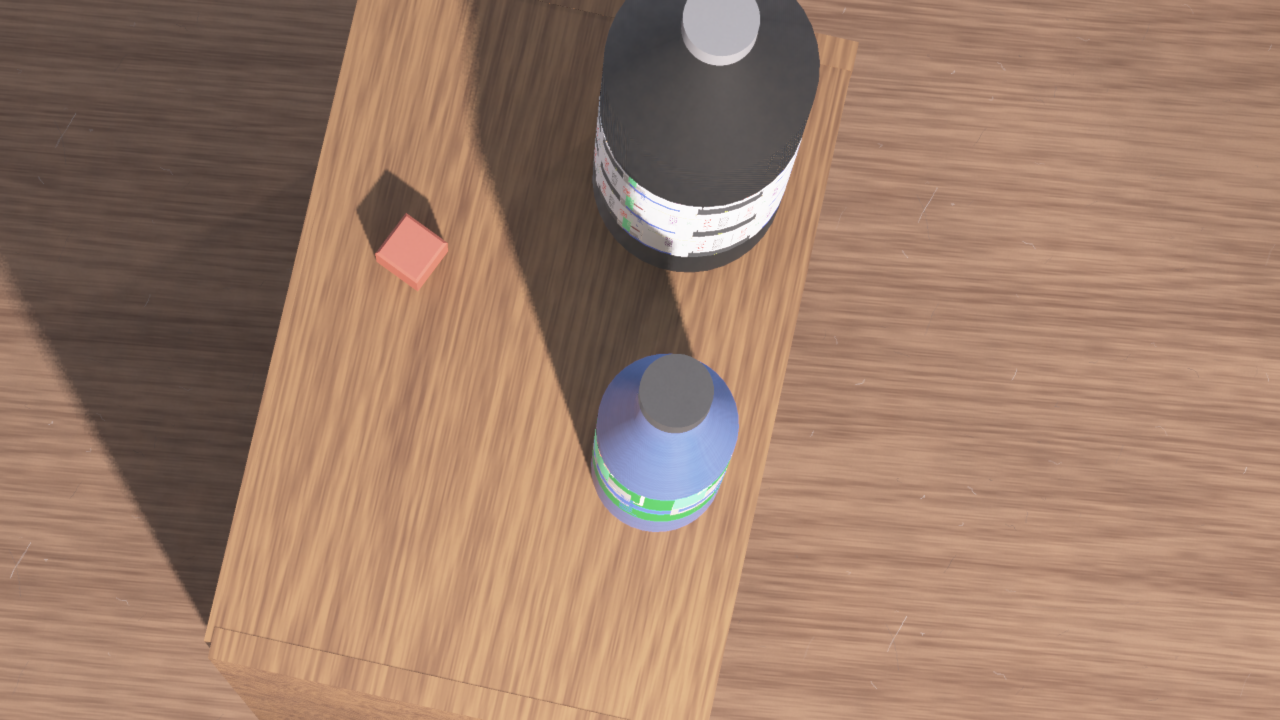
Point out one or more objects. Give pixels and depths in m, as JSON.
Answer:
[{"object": "bottle", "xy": [663, 441], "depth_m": 1.719}]

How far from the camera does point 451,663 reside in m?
1.892

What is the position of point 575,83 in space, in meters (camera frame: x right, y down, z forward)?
(-0.030, -0.128, 1.936)

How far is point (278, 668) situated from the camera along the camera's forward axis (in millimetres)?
1889

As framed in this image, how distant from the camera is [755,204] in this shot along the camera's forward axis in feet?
5.901

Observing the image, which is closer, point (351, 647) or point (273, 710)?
point (351, 647)

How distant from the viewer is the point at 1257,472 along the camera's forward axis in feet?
7.601

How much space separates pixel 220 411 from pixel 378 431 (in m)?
0.412

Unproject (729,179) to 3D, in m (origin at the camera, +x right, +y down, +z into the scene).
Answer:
(0.037, -0.074, 1.716)

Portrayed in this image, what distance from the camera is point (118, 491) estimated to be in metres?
2.296

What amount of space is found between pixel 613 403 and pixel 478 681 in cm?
19.4

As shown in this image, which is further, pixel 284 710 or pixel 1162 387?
pixel 1162 387

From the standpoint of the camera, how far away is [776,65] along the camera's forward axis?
1.666m

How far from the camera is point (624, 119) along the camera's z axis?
66.67 inches

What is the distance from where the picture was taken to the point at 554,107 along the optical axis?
193.4 centimetres

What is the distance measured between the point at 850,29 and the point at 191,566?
1.553ft

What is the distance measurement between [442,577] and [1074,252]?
569 millimetres

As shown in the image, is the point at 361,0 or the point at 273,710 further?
the point at 273,710
